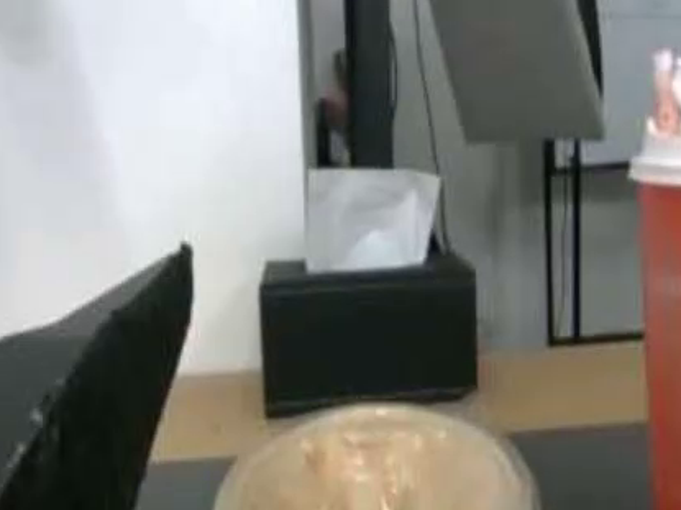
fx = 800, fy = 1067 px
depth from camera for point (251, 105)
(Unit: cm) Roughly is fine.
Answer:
87 centimetres.
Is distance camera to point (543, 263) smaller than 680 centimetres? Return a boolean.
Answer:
True
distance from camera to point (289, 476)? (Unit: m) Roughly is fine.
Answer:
0.44 metres.
